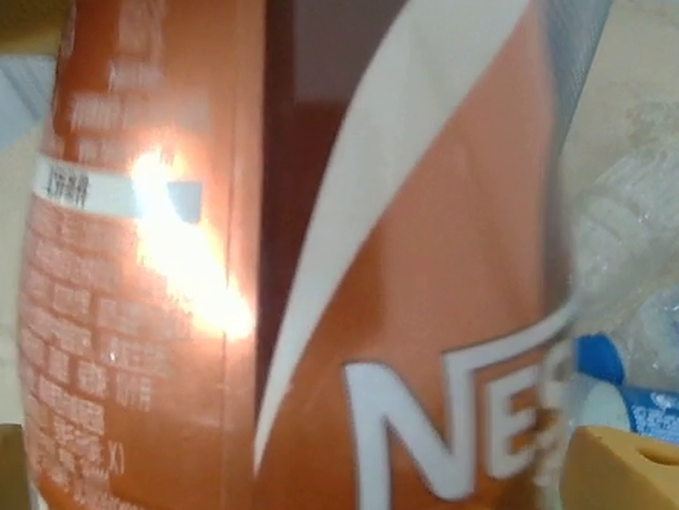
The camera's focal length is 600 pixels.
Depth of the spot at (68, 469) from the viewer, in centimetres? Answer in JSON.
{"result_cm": 6.2}
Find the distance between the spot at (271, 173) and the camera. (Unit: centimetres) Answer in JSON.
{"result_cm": 5.4}
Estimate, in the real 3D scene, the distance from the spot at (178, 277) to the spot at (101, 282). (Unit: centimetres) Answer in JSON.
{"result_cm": 0.9}
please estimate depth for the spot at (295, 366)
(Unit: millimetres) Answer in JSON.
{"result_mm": 56}
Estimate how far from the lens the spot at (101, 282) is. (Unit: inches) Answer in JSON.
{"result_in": 2.3}
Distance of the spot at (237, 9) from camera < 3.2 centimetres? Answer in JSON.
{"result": false}
